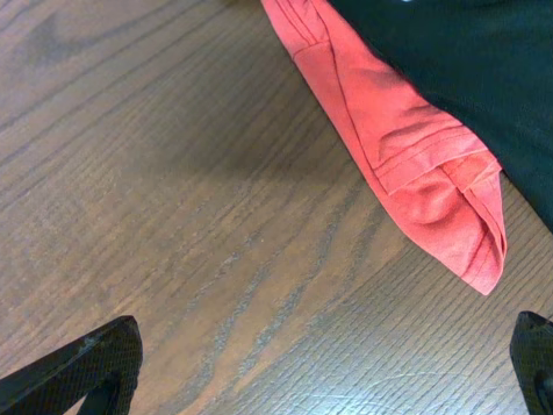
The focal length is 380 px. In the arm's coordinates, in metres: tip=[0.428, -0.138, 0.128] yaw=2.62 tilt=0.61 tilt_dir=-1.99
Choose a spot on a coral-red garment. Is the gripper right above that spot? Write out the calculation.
Coral-red garment: pixel (428, 166)
Spot straight below the gripper: (339, 304)
Offset right in the image ~ 0.051 m
Offset up in the image ~ 0.078 m
Image right, in the arm's axes = (cos(yaw), sin(yaw)) = (cos(2.62), sin(2.62)) = (-0.867, 0.498)
Image up, in the arm's axes = (-sin(yaw), cos(yaw)) = (-0.498, -0.867)
Move = offset right * image right + offset up * image up = 0.051 * (-0.867, 0.498) + 0.078 * (-0.498, -0.867) = (-0.083, -0.042) m
Target = tip + move = (0.428, -0.138) + (-0.083, -0.042) = (0.345, -0.180) m
Distance to move = sqrt((-0.083)**2 + (-0.042)**2) = 0.093 m
Lined up (within 0.02 m)? 0.093 >= 0.02, so no
